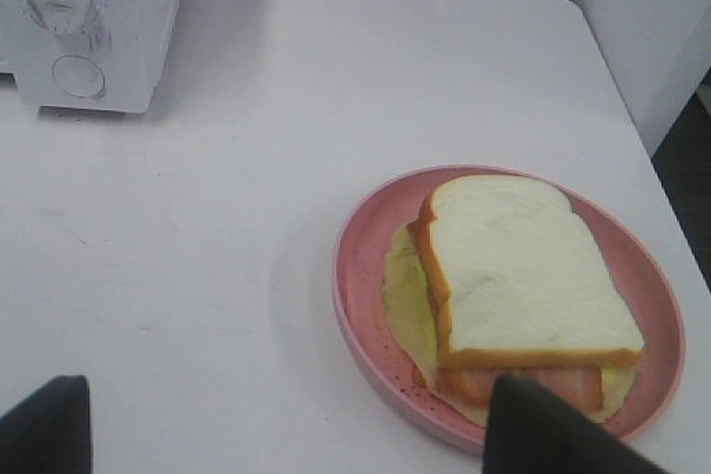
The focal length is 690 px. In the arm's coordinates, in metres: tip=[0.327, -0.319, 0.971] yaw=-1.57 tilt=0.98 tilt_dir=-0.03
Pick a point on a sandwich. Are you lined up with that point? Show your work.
Sandwich: at (528, 274)
Where the gripper would land if lowered vertically: below the image
Offset right in the image ≈ 0.153 m
Offset up in the image ≈ 0.170 m
Image right, in the arm's axes = (cos(yaw), sin(yaw)) = (cos(-1.57), sin(-1.57)) = (0.001, -1.000)
Image up, in the arm's axes = (-sin(yaw), cos(yaw)) = (1.000, 0.001)
Move = offset right × image right + offset up × image up = 0.153 × (0.001, -1.000) + 0.170 × (1.000, 0.001) = (0.170, -0.153) m
Goal = tip + move = (0.327, -0.319) + (0.170, -0.153) = (0.497, -0.472) m
Length of the move = √(0.170² + (-0.153)²) = 0.229 m
Lined up (within 0.02 m)? 0.229 ≥ 0.02, so no
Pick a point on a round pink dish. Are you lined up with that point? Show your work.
Round pink dish: at (350, 303)
Where the gripper would land if lowered vertically: below the image
Offset right in the image ≈ 0.057 m
Offset up in the image ≈ 0.173 m
Image right, in the arm's axes = (cos(yaw), sin(yaw)) = (cos(-1.57), sin(-1.57)) = (0.001, -1.000)
Image up, in the arm's axes = (-sin(yaw), cos(yaw)) = (1.000, 0.001)
Move = offset right × image right + offset up × image up = 0.057 × (0.001, -1.000) + 0.173 × (1.000, 0.001) = (0.173, -0.057) m
Goal = tip + move = (0.327, -0.319) + (0.173, -0.057) = (0.500, -0.376) m
Length of the move = √(0.173² + (-0.057)²) = 0.182 m
Lined up (within 0.02 m)? 0.182 ≥ 0.02, so no
